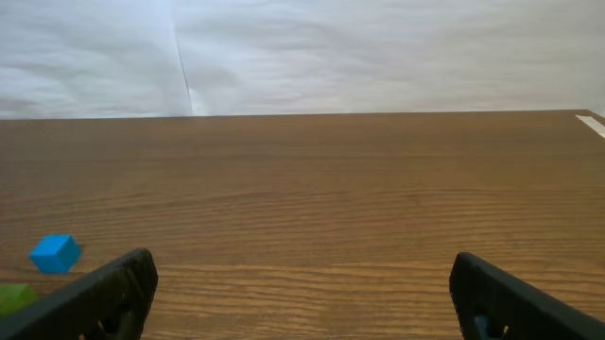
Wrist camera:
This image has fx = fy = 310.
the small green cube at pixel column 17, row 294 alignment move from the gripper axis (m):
left 0.240 / down 0.138
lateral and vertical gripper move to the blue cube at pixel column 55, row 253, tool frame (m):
left 0.243 / down 0.137
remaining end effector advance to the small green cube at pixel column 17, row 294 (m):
0.101
